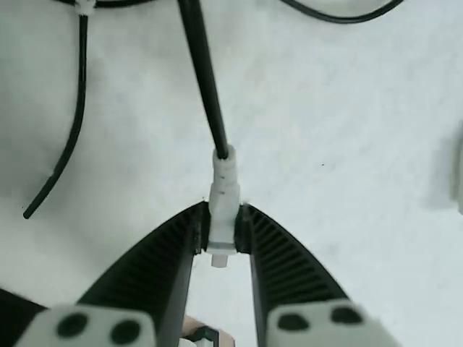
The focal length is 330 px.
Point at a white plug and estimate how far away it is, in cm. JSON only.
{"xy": [224, 198], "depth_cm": 12.2}
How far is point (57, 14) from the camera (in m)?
0.152
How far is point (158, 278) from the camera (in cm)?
9.1
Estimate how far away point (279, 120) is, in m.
0.175
